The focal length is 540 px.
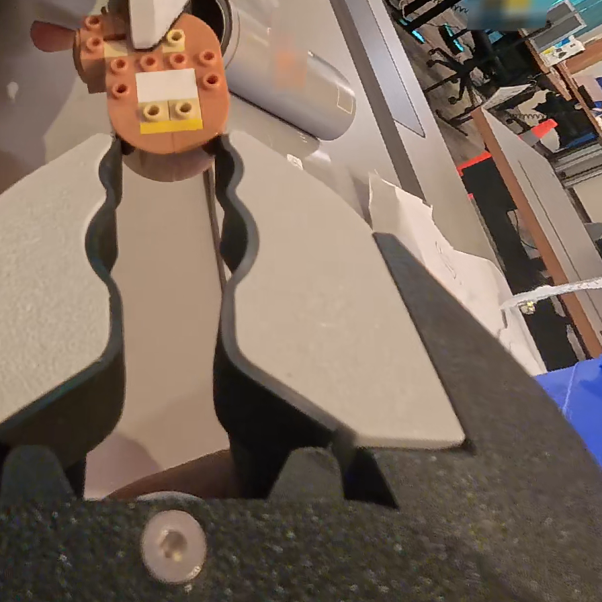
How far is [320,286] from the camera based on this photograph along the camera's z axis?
8.8cm

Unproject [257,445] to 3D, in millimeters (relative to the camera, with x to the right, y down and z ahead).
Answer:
(-7, 19, 82)

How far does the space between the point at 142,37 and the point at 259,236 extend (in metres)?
0.074

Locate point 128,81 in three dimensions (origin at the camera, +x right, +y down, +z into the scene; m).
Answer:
(-0.044, -0.057, 0.127)

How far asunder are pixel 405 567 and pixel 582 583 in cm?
1.9

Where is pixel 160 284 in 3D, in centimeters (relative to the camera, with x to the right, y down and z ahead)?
(-5.9, -0.7, 22.5)

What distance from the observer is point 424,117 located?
25.88 inches

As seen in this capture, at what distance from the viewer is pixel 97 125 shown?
0.719 ft

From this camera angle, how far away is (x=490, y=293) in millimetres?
573

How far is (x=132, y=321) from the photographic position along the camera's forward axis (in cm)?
20.7

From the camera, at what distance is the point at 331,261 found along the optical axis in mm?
93

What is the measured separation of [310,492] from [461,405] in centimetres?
2.4

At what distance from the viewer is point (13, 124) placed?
181 millimetres

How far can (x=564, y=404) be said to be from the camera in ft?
1.074

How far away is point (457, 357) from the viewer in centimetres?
8.3
